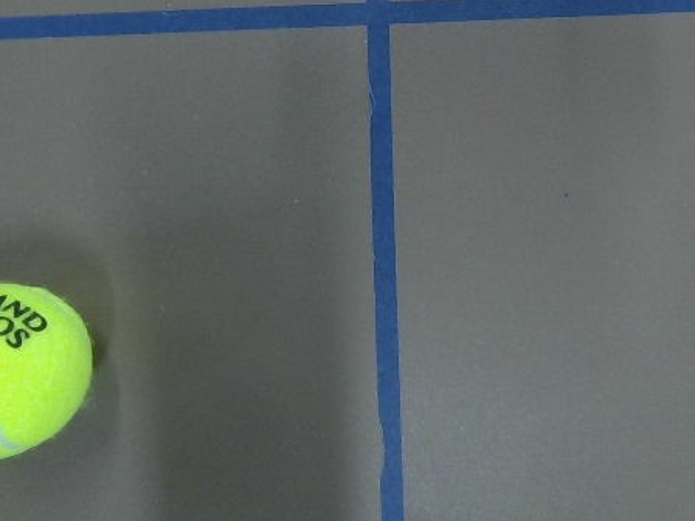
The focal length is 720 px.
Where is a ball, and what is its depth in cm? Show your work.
Location: (8, 346)
Endpoints: (9, 282), (9, 456)
Size in pixels = 456 - 282 = 174 px
True size ≈ 6.6 cm
Distance = focal length * true size / size in pixels = 720 * 6.6 / 174 = 27.3 cm
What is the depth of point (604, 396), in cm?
32.0
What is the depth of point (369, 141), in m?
0.321
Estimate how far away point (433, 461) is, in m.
0.322
